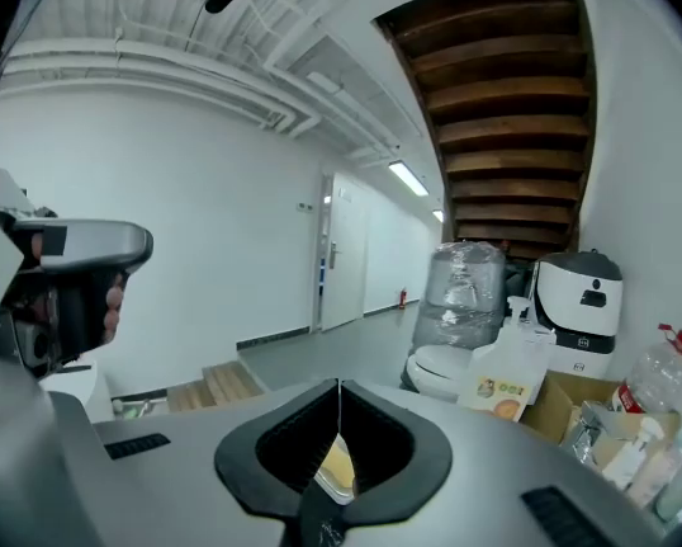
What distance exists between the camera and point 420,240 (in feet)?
14.686

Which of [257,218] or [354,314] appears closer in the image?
[257,218]

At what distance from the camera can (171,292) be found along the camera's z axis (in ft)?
3.978

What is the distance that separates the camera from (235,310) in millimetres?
1620

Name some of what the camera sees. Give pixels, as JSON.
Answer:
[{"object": "soap", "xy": [337, 467]}]

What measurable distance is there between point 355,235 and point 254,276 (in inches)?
58.46

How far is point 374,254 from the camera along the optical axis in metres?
3.114

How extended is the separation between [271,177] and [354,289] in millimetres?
1812

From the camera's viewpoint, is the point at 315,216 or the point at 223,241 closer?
the point at 223,241

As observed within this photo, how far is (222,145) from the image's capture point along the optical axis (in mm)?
1358

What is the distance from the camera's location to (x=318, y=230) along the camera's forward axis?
7.363ft

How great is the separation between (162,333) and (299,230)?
64.07 inches

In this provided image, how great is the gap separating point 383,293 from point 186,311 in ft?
9.730

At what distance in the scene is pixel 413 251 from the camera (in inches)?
166.87

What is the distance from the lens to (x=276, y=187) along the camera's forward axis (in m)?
1.801

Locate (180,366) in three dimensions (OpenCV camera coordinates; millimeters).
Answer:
(-1393, 781, 1252)

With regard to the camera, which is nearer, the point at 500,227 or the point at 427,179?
the point at 500,227

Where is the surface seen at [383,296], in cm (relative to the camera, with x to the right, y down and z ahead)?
(78.8, 42.0, 347.6)
